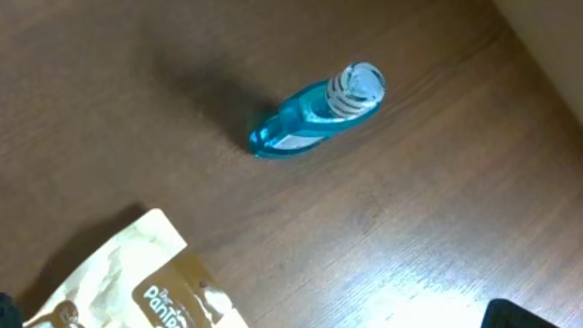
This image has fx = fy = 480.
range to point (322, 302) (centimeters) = 46.8
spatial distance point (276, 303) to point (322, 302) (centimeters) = 4.6
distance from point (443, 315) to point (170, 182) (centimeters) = 30.5
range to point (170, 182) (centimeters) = 44.0
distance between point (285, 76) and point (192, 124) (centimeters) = 11.1
